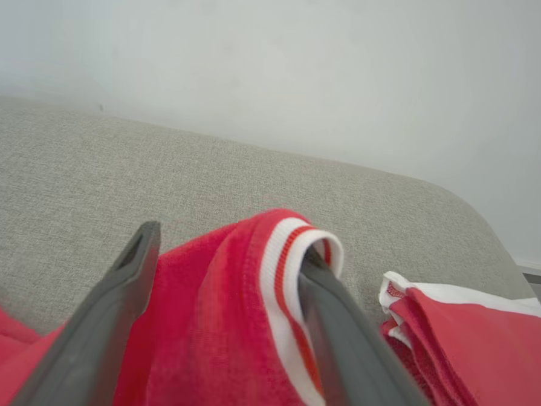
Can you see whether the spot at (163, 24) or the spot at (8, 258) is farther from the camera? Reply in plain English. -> Comparing the spot at (163, 24) with the spot at (8, 258), the object at greater depth is the spot at (163, 24).
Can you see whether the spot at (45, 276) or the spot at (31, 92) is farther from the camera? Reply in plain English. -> Comparing the spot at (45, 276) with the spot at (31, 92), the object at greater depth is the spot at (31, 92).
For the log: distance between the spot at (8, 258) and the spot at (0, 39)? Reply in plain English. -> The distance from the spot at (8, 258) to the spot at (0, 39) is 401 mm.
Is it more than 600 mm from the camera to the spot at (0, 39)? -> No.
